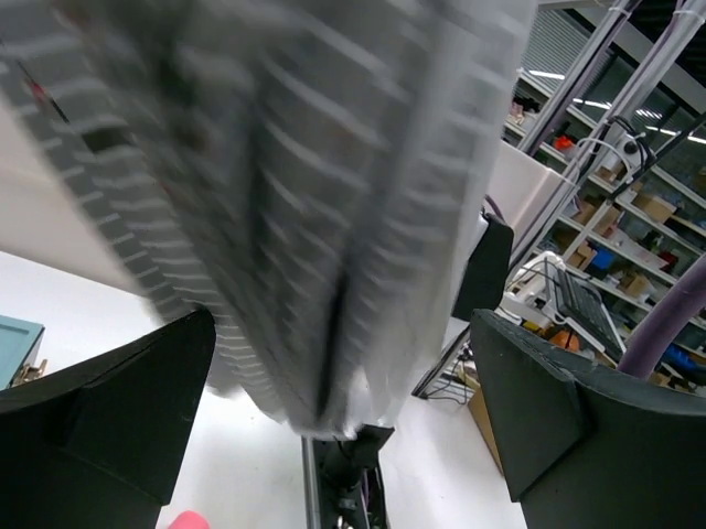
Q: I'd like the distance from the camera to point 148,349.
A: About 10.6 centimeters.
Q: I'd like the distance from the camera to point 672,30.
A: About 66.3 centimeters.
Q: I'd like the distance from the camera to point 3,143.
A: About 65.6 centimeters.
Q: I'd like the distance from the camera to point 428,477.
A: About 76.6 centimeters.
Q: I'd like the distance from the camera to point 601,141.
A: About 70.9 centimeters.
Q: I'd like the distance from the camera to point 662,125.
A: About 353.5 centimeters.
